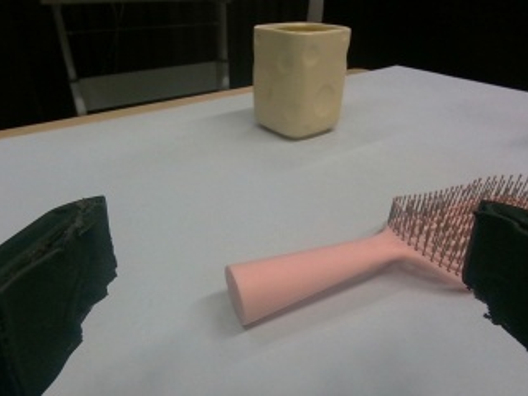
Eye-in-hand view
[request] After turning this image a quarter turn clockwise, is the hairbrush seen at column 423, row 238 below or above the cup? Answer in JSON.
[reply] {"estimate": "below"}
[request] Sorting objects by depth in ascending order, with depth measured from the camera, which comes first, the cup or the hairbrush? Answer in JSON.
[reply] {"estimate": "the hairbrush"}
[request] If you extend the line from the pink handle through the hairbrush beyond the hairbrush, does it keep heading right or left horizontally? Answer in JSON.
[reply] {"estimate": "right"}
